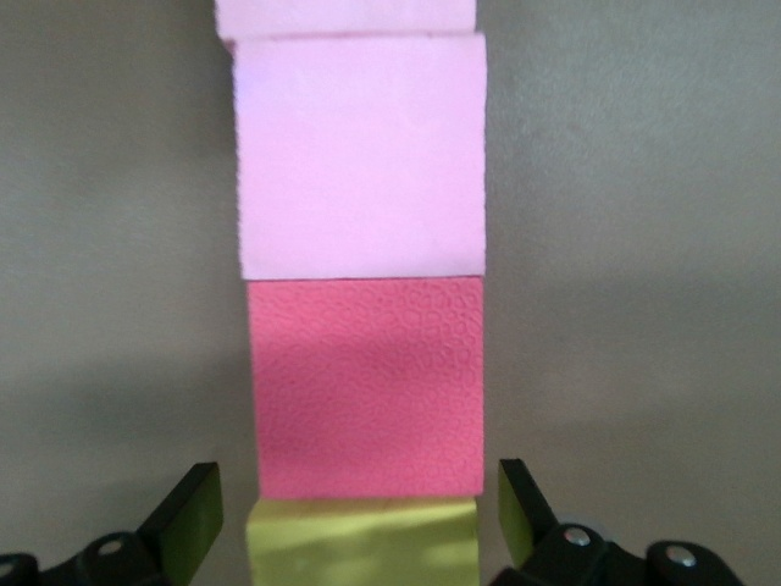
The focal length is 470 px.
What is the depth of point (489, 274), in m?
0.177
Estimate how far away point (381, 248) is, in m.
0.120
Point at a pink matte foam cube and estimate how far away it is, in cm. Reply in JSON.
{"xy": [361, 155], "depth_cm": 11.8}
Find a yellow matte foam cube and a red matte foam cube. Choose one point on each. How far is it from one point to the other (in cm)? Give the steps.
Yellow matte foam cube: pixel (361, 541), depth ≈ 13.0 cm
Red matte foam cube: pixel (371, 386), depth ≈ 12.7 cm
Gap in the image plane ≈ 4.4 cm
Depth gap = 13.0 - 12.7 = 0.3 cm
Straight-line distance = √(gap in the image plane² + depth gap²) = √(4.4² + 0.3²) = 4.4 cm
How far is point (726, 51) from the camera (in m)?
0.171
